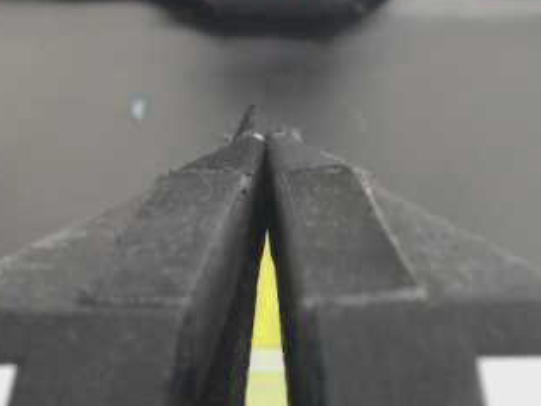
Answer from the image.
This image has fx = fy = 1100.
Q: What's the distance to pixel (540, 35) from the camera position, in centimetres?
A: around 78.5cm
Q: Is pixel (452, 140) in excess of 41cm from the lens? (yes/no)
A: yes
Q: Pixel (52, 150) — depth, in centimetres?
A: around 65.4cm
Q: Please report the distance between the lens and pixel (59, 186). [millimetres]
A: around 624mm
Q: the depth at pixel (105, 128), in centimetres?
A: around 67.4cm
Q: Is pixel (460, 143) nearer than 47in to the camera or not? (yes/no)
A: yes
